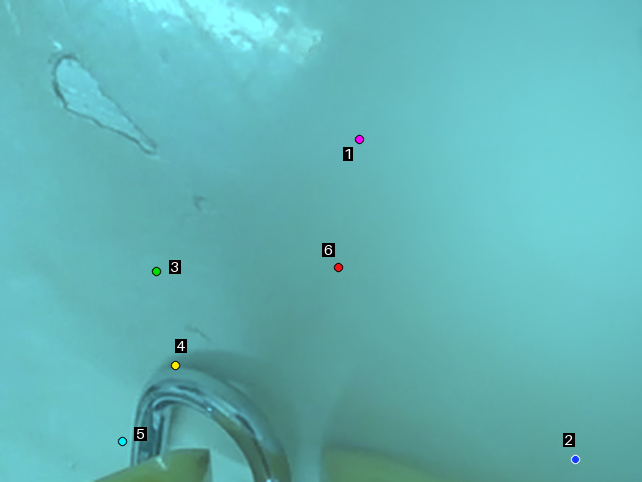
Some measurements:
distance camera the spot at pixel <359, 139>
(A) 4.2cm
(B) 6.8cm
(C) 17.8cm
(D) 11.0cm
B
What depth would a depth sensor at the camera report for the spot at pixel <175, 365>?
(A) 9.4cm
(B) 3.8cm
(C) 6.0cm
A
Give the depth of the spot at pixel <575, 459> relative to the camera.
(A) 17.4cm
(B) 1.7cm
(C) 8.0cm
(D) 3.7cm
C
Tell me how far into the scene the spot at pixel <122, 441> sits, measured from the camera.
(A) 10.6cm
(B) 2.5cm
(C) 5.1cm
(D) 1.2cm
A
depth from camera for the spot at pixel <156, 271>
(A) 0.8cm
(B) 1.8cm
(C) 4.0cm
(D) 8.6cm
D
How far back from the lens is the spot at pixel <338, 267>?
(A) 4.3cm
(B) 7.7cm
B
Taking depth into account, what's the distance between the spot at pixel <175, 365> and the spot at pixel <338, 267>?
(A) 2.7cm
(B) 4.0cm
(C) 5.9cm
A
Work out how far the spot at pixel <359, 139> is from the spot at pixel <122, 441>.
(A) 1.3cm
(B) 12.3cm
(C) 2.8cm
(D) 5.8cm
D
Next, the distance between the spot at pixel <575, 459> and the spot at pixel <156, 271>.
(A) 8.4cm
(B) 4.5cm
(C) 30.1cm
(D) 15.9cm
B
